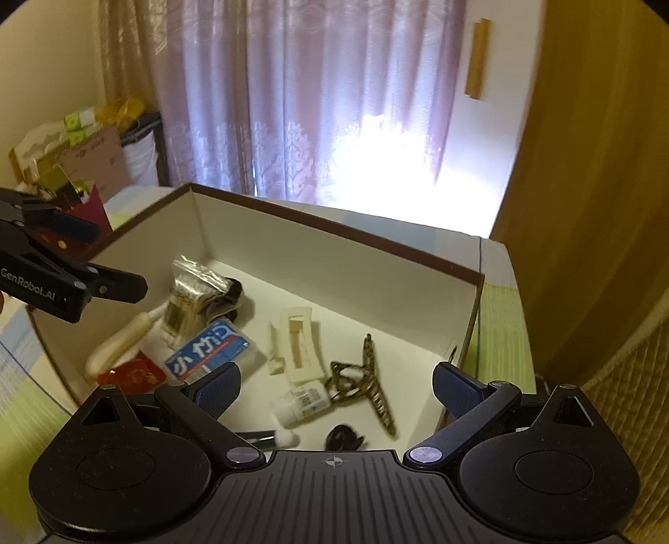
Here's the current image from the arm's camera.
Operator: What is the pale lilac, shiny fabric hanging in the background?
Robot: It is a curtain.
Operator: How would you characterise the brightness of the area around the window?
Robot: Very bright and overexposed.
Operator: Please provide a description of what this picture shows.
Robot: A black gripper is positioned in front of an open box with a white interior that holds assorted small items, on a table in a room with a curtained window.
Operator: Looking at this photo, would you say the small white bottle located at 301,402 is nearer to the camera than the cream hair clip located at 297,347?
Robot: Yes.
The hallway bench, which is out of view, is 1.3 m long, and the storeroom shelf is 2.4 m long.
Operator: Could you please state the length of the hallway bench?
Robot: The hallway bench is 1.3 m long.
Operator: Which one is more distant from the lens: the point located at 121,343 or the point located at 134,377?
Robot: point located at 121,343
